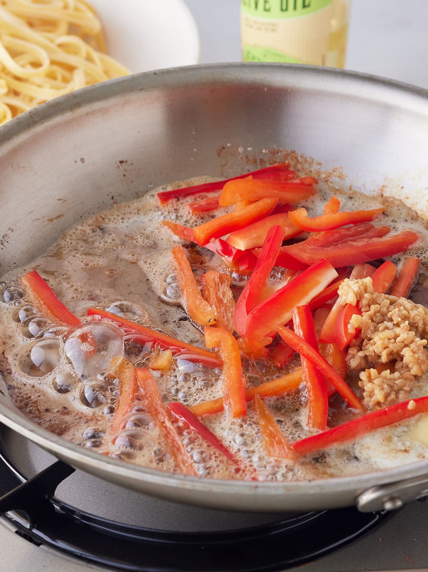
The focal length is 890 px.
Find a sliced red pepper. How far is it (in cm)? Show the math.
Pixel: (352, 250)
Edges: (278, 256), (417, 239)
Size in the image = sqrt((417 - 278)^2 + (256 - 239)^2) = 140 px
True size: about 8.0 cm
Depth = focal length * true size / size in the image = 890 * 8.0 / 140 = 50.9 cm
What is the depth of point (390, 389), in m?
0.449
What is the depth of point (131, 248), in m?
0.542
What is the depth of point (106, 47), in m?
0.751
